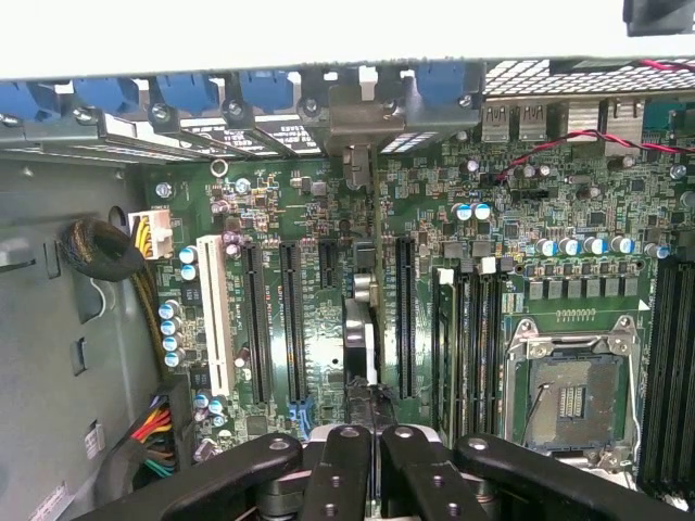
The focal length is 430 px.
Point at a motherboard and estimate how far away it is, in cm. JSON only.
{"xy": [483, 295], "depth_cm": 23.1}
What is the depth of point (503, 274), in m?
0.217
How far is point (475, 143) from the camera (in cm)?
21.6
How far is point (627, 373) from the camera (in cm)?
24.0
